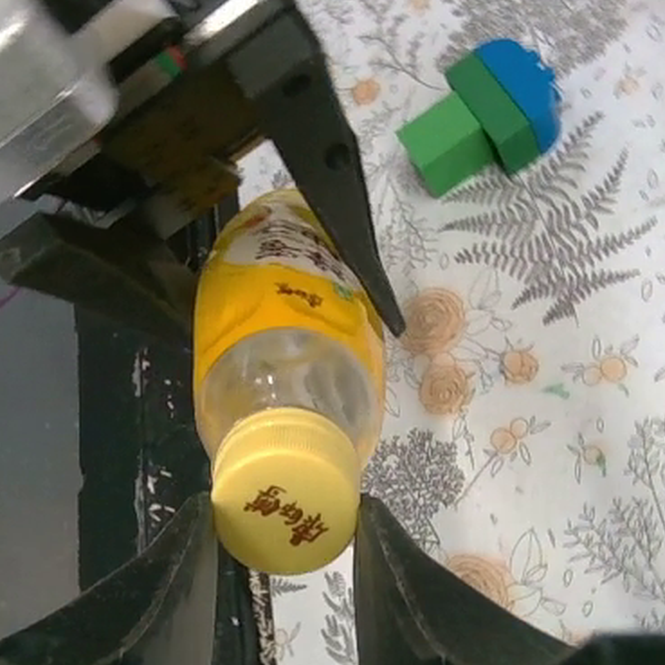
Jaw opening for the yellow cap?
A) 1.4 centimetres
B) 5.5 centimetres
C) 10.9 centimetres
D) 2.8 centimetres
D) 2.8 centimetres
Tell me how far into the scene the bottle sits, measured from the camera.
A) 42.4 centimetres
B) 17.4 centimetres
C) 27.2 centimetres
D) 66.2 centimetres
B) 17.4 centimetres
